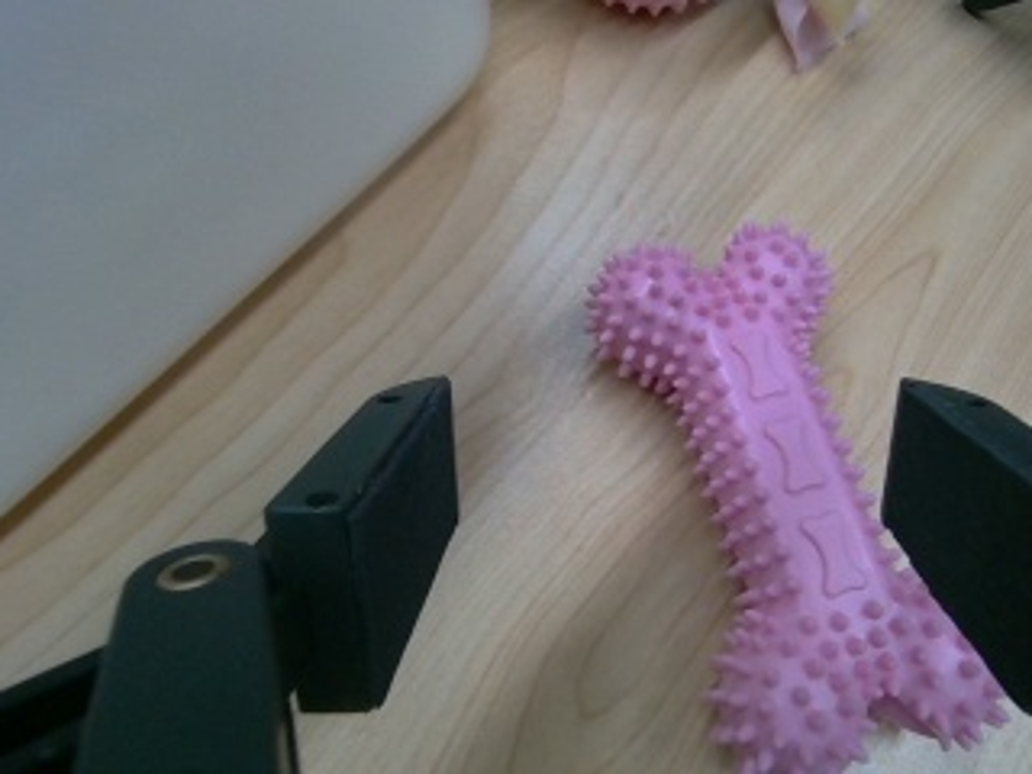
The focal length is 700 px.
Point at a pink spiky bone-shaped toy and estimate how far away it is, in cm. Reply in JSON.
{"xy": [846, 656], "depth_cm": 12.5}
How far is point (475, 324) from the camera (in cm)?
17.8
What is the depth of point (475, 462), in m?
0.163
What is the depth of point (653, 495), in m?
0.163
